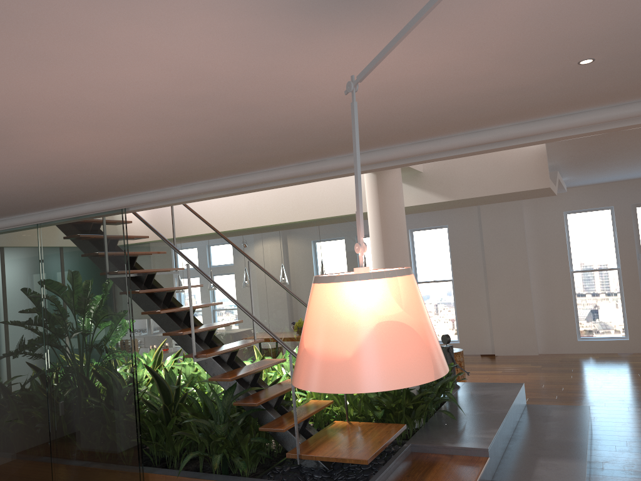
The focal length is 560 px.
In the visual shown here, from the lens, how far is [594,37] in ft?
5.53

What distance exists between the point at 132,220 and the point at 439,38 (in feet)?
20.2

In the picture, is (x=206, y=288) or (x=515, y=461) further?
(x=206, y=288)

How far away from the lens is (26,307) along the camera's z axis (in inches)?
176

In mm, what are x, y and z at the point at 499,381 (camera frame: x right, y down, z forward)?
(2444, 1922, 7591)

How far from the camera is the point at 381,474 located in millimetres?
3587

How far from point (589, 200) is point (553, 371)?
9.71ft

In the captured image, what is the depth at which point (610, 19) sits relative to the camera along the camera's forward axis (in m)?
1.56

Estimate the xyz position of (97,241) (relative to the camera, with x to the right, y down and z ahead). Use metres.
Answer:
(-1.65, 0.01, 4.12)

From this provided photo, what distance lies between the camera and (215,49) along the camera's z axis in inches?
60.5

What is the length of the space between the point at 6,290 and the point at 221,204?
252cm

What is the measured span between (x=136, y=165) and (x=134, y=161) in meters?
0.09

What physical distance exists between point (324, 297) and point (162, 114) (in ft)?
4.02

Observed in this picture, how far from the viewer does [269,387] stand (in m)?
4.25

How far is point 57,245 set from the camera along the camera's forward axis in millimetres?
4312

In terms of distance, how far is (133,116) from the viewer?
2.08 m

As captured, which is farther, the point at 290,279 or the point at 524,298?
the point at 524,298

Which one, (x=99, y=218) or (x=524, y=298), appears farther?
(x=524, y=298)

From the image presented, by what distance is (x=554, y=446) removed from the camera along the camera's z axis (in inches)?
175

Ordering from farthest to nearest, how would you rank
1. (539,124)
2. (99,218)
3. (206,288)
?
1. (206,288)
2. (99,218)
3. (539,124)

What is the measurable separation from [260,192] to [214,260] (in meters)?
1.08

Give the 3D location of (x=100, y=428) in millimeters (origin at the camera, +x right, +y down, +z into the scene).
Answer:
(-1620, 1381, 4088)

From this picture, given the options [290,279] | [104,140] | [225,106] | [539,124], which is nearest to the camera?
[225,106]
